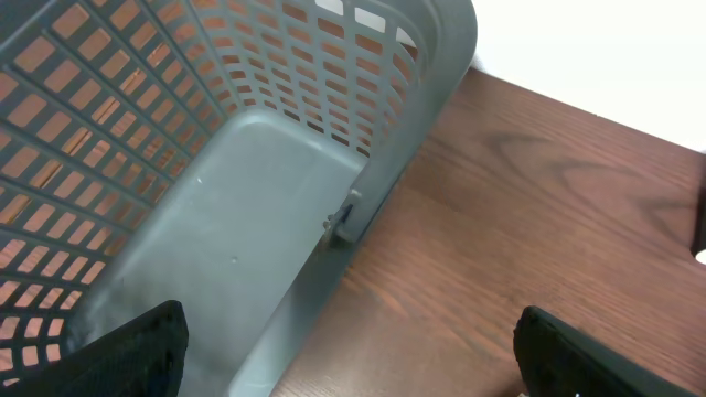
Q1. How far apart sideways are the gripper tips and the grey basket at 250,106, and in what direction, in cm? Reply in plain English.
A1. From here, 13.5 centimetres to the left.

Q2. Give me the range from the camera to the grey basket at 250,106. Use cm. Reply in plain English.
A2. 45.9 centimetres or so.

